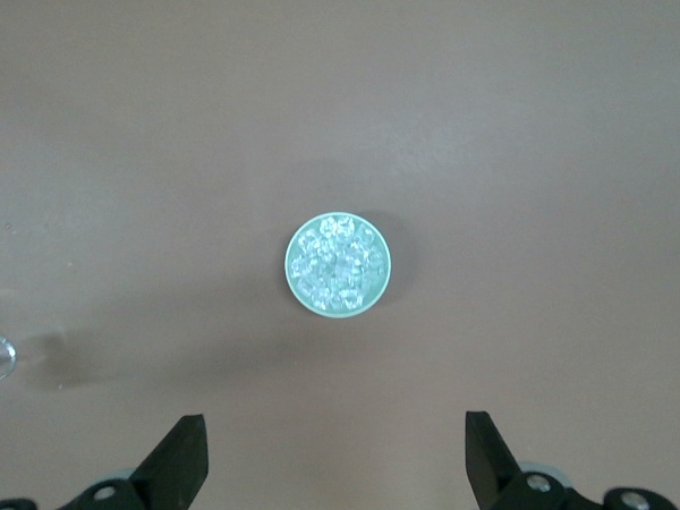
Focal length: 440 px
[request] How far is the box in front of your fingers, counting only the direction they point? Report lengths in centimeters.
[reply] I can't tell, because I don't see any box.
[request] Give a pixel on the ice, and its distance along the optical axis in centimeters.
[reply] (337, 264), 57.6 cm
